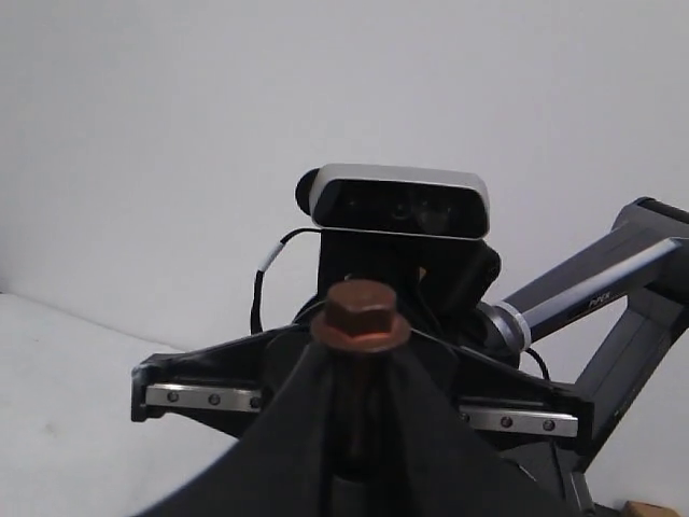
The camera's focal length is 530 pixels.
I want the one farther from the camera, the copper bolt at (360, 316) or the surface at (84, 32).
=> surface at (84, 32)
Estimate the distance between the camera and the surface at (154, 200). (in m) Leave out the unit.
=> 0.658
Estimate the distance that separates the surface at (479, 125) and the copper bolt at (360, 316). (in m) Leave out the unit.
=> 0.530
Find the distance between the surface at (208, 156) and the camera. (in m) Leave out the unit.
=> 0.633
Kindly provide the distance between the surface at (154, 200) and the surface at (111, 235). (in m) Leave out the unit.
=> 0.077
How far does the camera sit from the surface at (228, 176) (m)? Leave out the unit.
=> 0.640
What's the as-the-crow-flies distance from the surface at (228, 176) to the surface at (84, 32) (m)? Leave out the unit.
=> 0.217
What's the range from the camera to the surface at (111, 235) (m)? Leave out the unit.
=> 0.678
